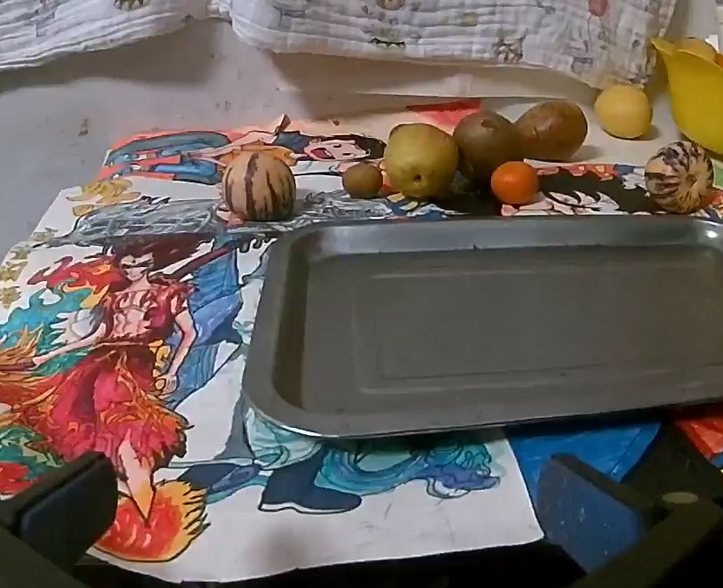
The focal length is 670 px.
Question: Please report the distance between the lens and the yellow fruit at pixel (622, 111).
A: 18.7 cm
B: 110.8 cm
C: 33.8 cm
D: 61.2 cm
Answer: D

Question: I need the actual distance from the point at (487, 539) to the striped melon-like fruit at pixel (260, 185), not the on-screen one.
A: 59.8 cm
B: 29.5 cm
C: 7.2 cm
D: 14.5 cm
Answer: B

Question: What's the depth to the small kiwi at pixel (362, 178)?
A: 274.1 cm
B: 152.5 cm
C: 84.9 cm
D: 47.2 cm
Answer: D

Question: Is the bare metal tray at pixel (551, 394) or is the green pear at pixel (420, 160) the farther one from the camera?
A: the bare metal tray
B: the green pear
Answer: B

Question: Does the point at (628, 425) or the striped melon-like fruit at pixel (260, 185) sit farther from the camera?
A: the striped melon-like fruit at pixel (260, 185)
B: the point at (628, 425)
Answer: A

Question: What's the distance to the point at (473, 187) from the camera position?
A: 11.8 cm
B: 24.1 cm
C: 49.2 cm
D: 5.8 cm
Answer: C

Question: Can you tell if the point at (487, 539) is closer to the camera than the point at (422, 426)?
A: No
B: Yes
Answer: B

